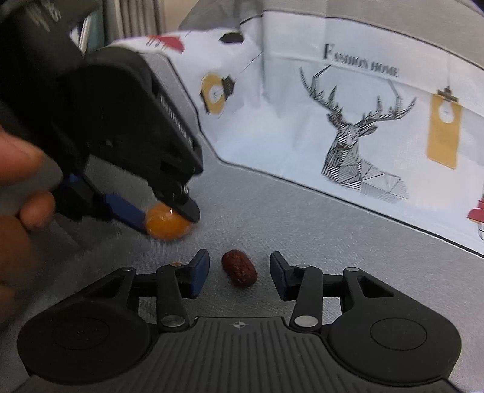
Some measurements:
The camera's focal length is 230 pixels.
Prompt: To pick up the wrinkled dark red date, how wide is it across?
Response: approximately 2.1 cm

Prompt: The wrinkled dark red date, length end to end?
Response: approximately 3.2 cm

